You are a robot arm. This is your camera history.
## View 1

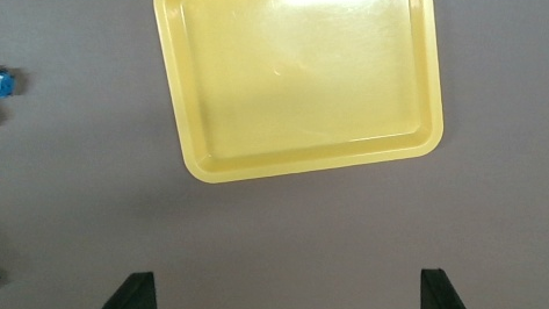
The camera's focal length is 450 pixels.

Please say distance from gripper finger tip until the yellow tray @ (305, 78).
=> ~43.1 cm
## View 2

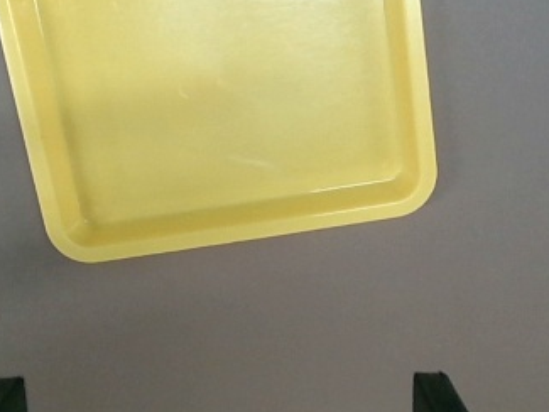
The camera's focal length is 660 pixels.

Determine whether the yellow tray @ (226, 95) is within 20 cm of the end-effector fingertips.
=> no
